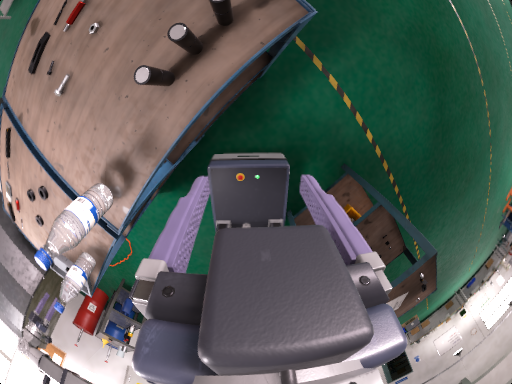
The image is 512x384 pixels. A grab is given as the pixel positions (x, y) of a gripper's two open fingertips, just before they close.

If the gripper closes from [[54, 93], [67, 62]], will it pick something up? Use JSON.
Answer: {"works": false, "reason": "misses"}

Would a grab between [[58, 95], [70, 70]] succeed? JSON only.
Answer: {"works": true}

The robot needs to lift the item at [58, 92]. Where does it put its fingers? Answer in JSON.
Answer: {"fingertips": [[58, 101], [71, 70]]}

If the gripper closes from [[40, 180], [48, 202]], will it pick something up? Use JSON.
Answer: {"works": true}

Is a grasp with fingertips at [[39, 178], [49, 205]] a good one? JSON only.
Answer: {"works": true}

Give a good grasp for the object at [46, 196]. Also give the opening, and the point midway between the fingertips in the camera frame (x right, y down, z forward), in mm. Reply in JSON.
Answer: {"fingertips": [[39, 182], [49, 201]], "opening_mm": 63, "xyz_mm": [-608, 1, 310]}

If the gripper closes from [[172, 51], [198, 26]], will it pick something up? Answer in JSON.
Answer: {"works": true}

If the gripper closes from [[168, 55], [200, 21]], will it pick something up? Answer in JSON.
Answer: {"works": true}

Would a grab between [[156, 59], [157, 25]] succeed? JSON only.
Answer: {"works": false, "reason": "misses"}

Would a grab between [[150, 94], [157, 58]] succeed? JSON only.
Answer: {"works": true}

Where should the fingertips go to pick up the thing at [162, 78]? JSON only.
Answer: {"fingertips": [[149, 92], [157, 60]]}

